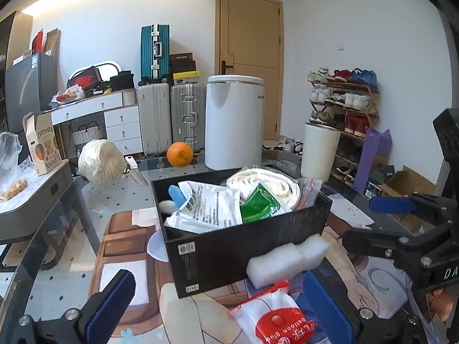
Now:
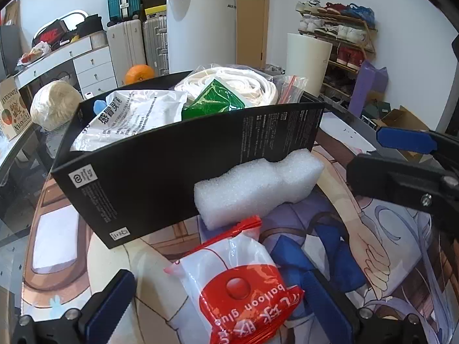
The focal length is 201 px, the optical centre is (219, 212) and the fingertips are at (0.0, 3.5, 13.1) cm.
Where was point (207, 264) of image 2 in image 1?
[259, 307]
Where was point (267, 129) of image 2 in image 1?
[295, 224]
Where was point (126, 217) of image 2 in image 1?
[201, 276]
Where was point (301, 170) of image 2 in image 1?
[314, 250]
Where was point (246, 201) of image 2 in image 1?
[281, 270]
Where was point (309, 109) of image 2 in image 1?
[321, 208]
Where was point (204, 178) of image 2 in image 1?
[256, 254]
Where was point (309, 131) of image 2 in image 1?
[321, 221]
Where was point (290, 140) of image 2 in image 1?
[308, 229]
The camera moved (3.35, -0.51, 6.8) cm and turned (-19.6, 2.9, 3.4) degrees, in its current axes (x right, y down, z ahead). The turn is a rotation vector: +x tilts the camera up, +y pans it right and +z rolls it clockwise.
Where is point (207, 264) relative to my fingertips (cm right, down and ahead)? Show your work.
Match in image 1: (259, 307)
Lens distortion: too large to triangulate
Depth by eye ≈ 9.9 cm
Right of the camera = (x - centre x) * depth / focal length = (207 - 219) * 9.9 / 201 = -0.6 cm
Down from the camera = (y - centre y) * depth / focal length = (264 - 212) * 9.9 / 201 = 2.6 cm
Offset = (right, down, depth) - fingertips = (-0.6, 2.6, 9.9) - (0.0, 3.5, 13.1) = (-0.6, -0.9, -3.2) cm
If I closed now, would that point be between the fingertips? maybe
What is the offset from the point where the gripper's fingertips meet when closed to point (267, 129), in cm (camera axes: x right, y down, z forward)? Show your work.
Match in image 1: (295, 224)
Lens distortion: too large to triangulate
Depth by eye ≈ 11.3 cm
Right of the camera ≈ 2.9 cm
Down from the camera ≈ -5.1 cm
Offset = (right, down, depth) - fingertips = (2.9, -5.1, 11.3) - (0.0, 3.5, 13.1) = (2.9, -8.6, -1.8) cm
If I closed now, would that point be between the fingertips? no
